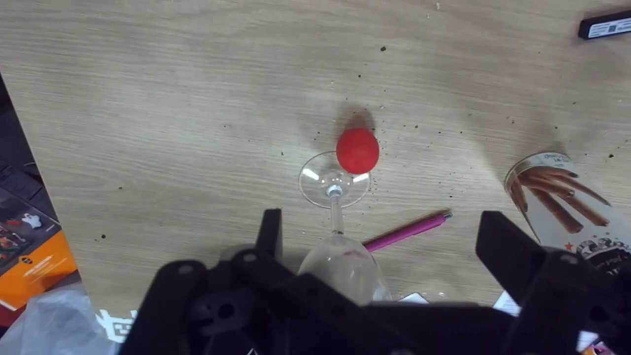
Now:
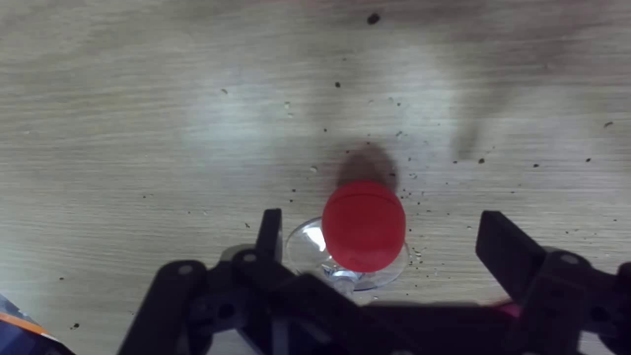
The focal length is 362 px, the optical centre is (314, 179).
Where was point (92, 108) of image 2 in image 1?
[223, 65]
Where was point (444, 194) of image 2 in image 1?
[396, 143]
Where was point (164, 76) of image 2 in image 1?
[274, 56]
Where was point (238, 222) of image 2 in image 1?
[277, 151]
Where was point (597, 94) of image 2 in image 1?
[466, 100]
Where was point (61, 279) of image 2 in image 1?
[119, 188]
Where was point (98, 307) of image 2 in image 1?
[134, 218]
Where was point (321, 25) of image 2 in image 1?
[359, 47]
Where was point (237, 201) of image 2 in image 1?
[282, 136]
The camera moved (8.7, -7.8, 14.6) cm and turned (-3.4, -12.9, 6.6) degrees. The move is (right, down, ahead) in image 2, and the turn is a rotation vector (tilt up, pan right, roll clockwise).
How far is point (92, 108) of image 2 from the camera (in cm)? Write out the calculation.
Same point in image 1: (223, 65)
Lens distortion: small
Without the rotation = (223, 65) rotated by (3.4, 12.9, -6.6) degrees = (292, 52)
Shift in x = 292 - 92 = 200 px
Pixels from centre = 292 - 314 = -22 px
Depth = (focal length * move right - pixels from centre * move ahead) / shift = (362 * 8.7 - (-22) * 14.6) / 200 = (3149.4 - (-321.2)) / 200 = 3470.6 / 200 = 17.4 cm
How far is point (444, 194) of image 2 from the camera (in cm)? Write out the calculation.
Same point in image 1: (396, 143)
Lens distortion: small
Without the rotation = (396, 143) rotated by (3.4, 12.9, -6.6) degrees = (482, 102)
Shift in y = 102 - 194 = -92 px
Pixels from centre = 102 - 179 = -77 px
Depth = (focal length * move down - pixels from centre * move ahead) / shift = (362 * (-7.8) - (-77) * 14.6) / (-92) = (-2823.6 - (-1124.2)) / (-92) = -1699.4 / (-92) = 18.5 cm
